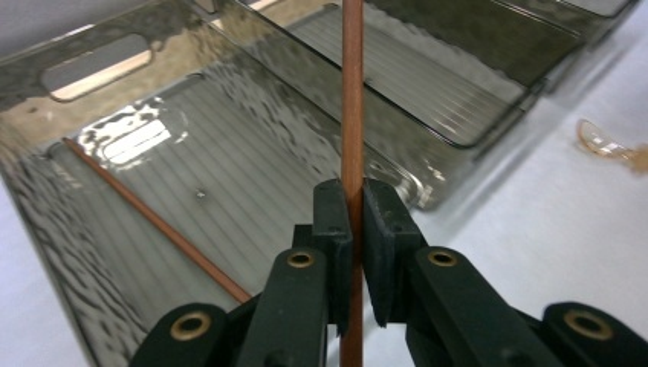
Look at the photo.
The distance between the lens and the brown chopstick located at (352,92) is 8.7 cm.
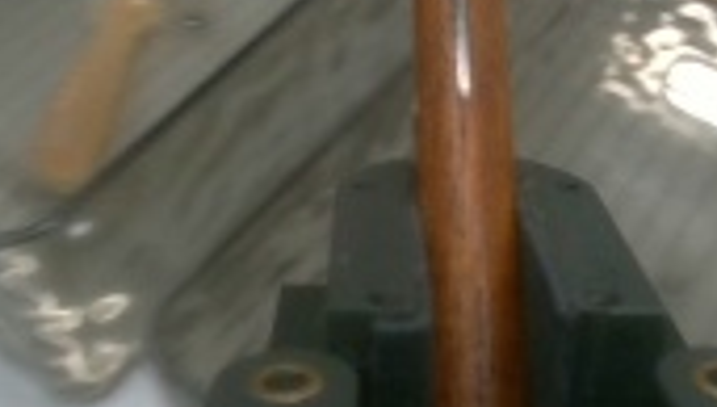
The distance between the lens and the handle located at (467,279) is 9.1 cm.
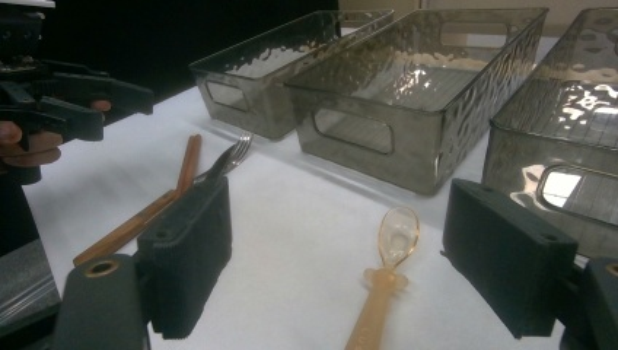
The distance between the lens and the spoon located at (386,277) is 19.8 cm.
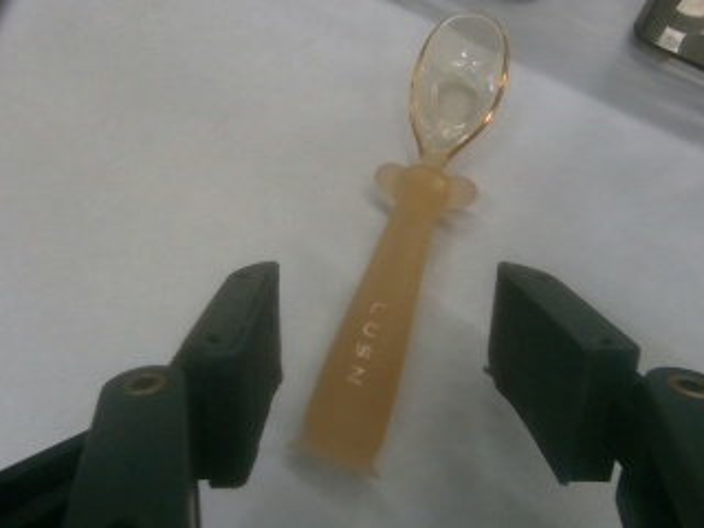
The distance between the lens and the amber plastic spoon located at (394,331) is 11.2 cm.
